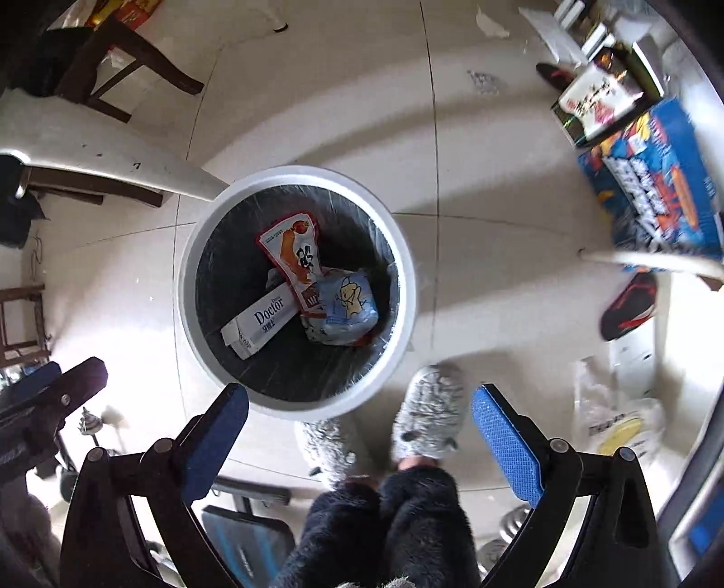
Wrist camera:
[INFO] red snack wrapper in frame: Yes.
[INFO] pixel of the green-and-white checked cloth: No green-and-white checked cloth visible.
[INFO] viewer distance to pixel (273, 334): 32 cm.
